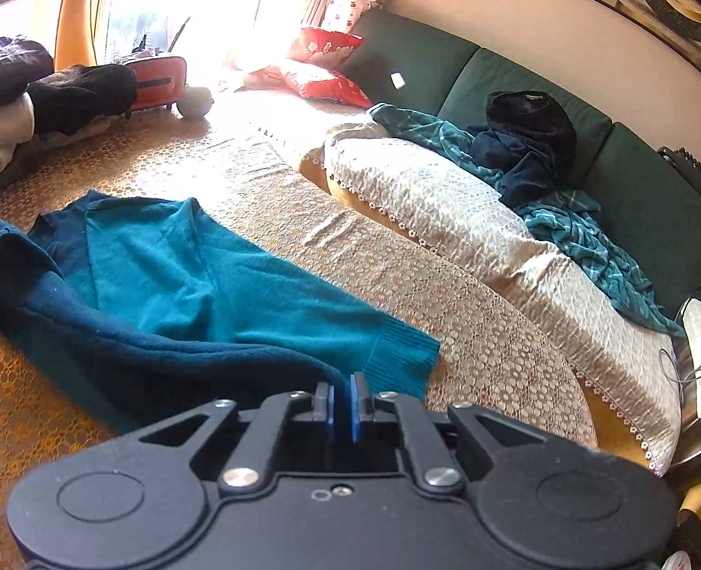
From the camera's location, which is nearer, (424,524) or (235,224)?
(424,524)

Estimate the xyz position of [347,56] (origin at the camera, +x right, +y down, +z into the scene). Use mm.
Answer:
(-9, -1030, 1293)

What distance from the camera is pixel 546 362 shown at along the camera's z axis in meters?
0.417

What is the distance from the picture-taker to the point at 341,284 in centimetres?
40.8

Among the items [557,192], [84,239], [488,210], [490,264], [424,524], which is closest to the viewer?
[424,524]

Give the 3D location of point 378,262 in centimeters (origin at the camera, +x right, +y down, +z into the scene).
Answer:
(3.8, -3.0, 46.0)

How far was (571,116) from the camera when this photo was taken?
924mm

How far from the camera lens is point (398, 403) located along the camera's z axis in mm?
92

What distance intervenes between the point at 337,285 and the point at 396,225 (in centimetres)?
47.7

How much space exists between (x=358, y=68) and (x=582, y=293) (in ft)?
4.283

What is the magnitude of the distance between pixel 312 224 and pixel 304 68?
0.972 meters

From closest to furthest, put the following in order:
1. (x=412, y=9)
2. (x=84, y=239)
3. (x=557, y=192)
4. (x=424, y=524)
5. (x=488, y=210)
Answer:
(x=424, y=524), (x=84, y=239), (x=488, y=210), (x=557, y=192), (x=412, y=9)

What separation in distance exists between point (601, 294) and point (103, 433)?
3.364 feet

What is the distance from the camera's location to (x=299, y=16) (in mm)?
1282

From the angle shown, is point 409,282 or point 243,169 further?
point 243,169

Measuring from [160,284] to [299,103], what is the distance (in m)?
0.968

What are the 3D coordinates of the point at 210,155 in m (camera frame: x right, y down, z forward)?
(-0.255, -0.239, 0.556)

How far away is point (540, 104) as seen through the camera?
89.7cm

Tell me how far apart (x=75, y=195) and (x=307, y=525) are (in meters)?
0.570

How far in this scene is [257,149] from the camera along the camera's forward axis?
617mm

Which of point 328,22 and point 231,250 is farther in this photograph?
point 328,22

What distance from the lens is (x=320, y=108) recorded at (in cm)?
107.0

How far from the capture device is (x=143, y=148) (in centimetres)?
52.7
